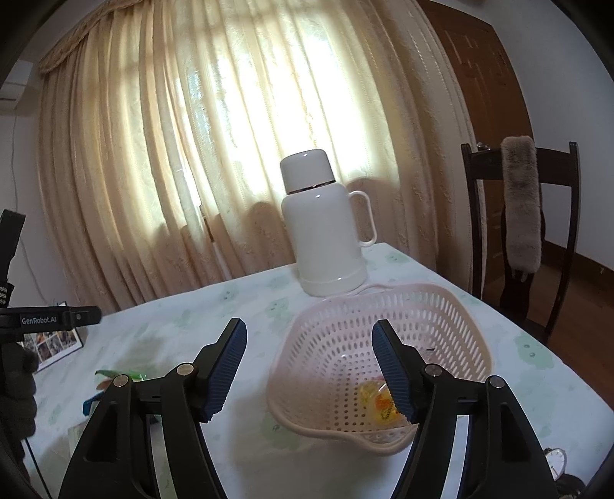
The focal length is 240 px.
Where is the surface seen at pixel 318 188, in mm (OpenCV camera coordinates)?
(17, -114, 366)

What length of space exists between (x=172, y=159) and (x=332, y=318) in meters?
0.911

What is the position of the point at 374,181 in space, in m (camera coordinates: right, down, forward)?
(0.295, -0.350, 0.984)

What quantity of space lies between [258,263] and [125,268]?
26.65 inches

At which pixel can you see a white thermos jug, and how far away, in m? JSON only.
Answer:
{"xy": [326, 234], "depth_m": 0.382}

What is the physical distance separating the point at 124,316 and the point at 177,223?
1.568ft

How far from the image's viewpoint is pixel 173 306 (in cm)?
50.2

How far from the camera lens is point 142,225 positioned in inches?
33.89

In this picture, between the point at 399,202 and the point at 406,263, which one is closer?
the point at 406,263

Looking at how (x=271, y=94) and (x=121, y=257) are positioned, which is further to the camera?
(x=121, y=257)

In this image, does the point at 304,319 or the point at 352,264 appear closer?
the point at 304,319

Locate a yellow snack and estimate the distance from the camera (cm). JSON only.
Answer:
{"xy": [382, 403], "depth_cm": 15.6}

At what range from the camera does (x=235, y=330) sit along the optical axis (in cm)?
10.2

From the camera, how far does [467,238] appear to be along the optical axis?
947 millimetres

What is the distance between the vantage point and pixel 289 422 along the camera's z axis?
0.396 feet

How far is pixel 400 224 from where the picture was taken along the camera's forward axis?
1.018 meters

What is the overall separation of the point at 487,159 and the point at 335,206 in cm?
54.8

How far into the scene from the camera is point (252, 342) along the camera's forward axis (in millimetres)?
335

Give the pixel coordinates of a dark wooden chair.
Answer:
[573,216]

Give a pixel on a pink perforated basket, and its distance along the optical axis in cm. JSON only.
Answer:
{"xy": [434, 307], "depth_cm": 21.9}

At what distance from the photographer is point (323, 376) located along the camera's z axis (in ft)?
0.744
